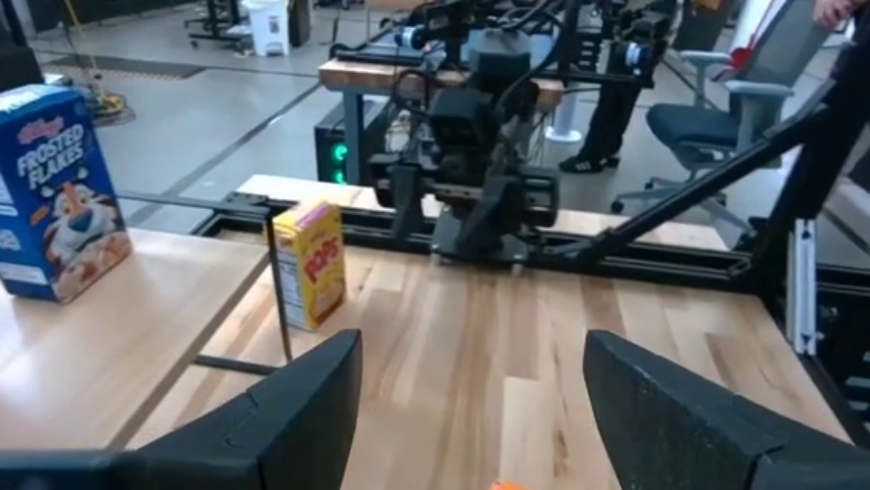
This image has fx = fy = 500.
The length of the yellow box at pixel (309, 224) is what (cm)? ~13.5 cm.
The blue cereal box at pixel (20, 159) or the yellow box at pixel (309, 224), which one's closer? The blue cereal box.
